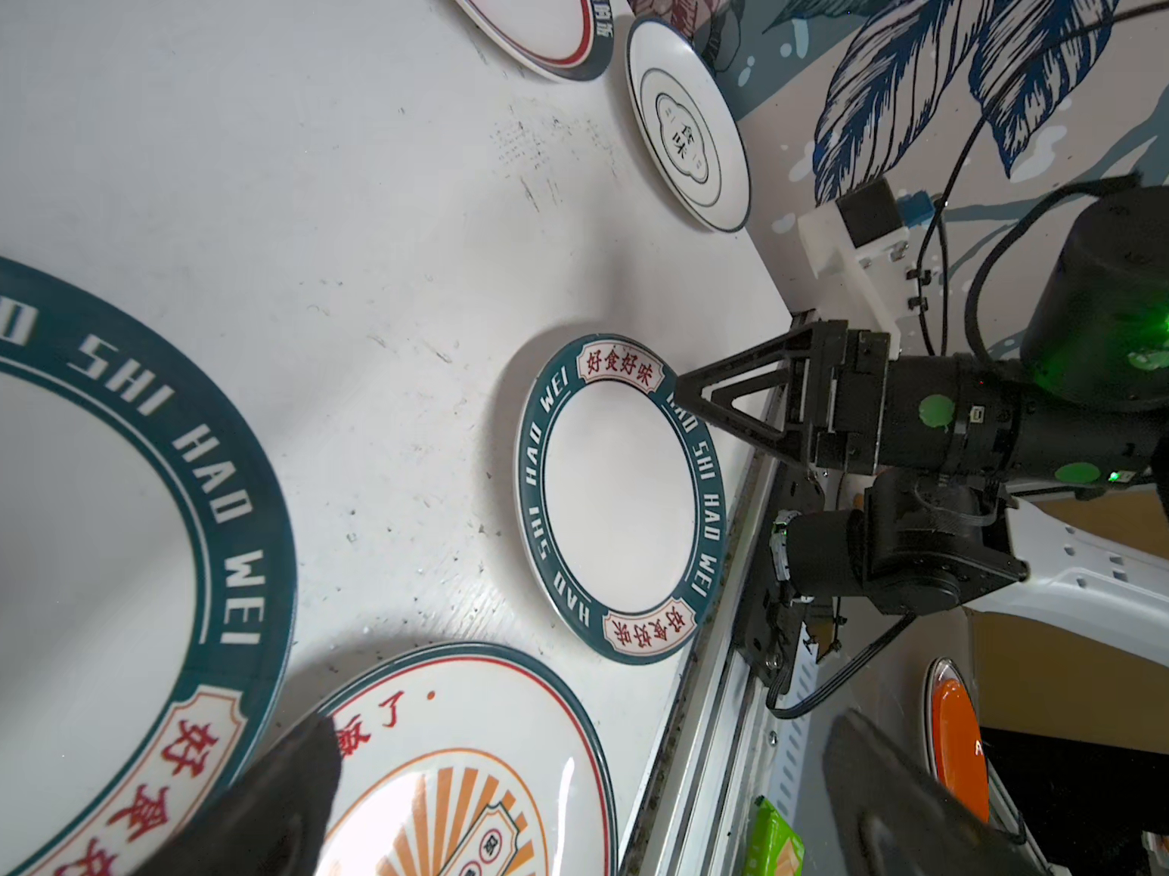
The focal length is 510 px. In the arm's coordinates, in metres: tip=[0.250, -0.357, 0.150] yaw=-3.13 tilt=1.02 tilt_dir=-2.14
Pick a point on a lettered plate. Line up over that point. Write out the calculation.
Lettered plate: pixel (475, 795)
Going straight down, the gripper lands at: (345, 688)
Offset right in the picture: about 0.063 m
Offset up in the picture: about -0.043 m
Picture right, in the arm's axes = (cos(yaw), sin(yaw)) = (cos(-3.13), sin(-3.13)) = (-1.000, -0.012)
Picture up, in the arm's axes = (-sin(yaw), cos(yaw)) = (0.012, -1.000)
Move = offset right * picture right + offset up * picture up = 0.063 * (-1.000, -0.012) + (-0.043) * (0.012, -1.000) = (-0.064, 0.042) m
New position = tip + move = (0.250, -0.357) + (-0.064, 0.042) = (0.186, -0.315) m
Distance to move = sqrt((-0.064)^2 + 0.042^2) = 0.077 m
Lined up before the move (within 0.02 m)? 0.077 >= 0.02, so no
